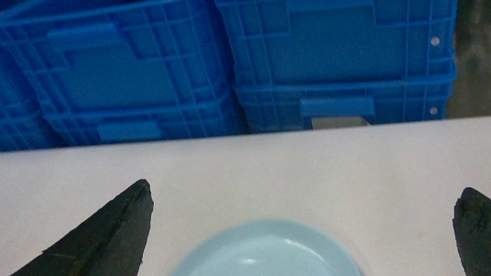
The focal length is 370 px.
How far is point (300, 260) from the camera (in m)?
0.349
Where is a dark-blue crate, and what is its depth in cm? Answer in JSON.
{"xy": [97, 47], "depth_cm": 49.8}
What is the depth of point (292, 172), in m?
0.459
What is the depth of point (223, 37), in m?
0.528
